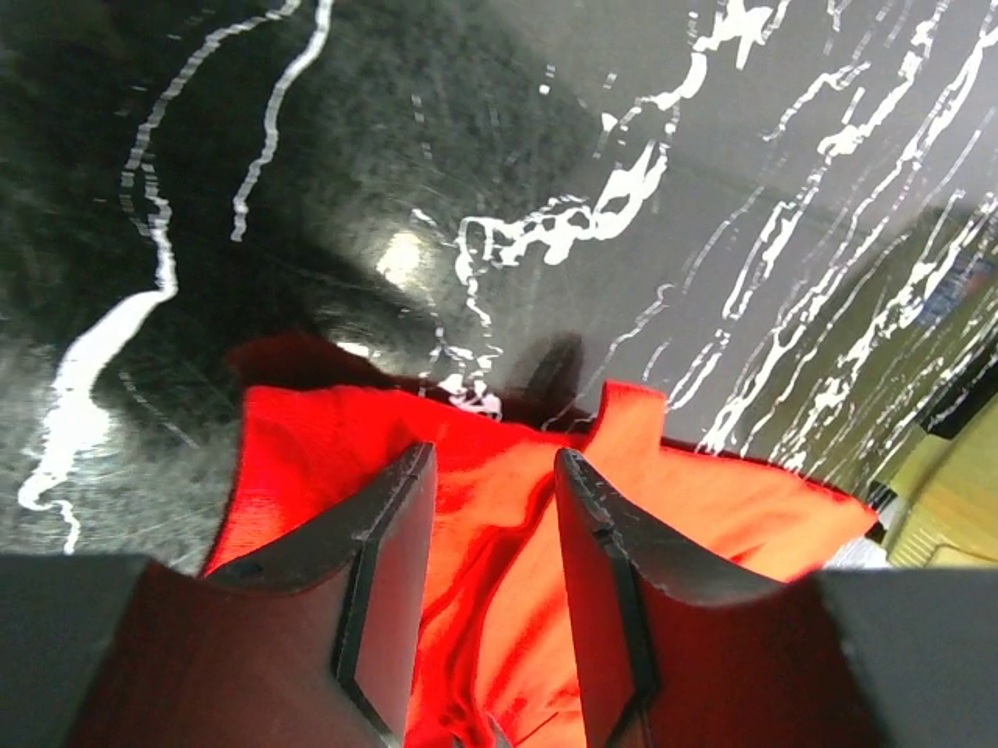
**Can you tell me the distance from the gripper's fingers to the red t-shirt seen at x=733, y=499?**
My estimate: 21.4 centimetres.

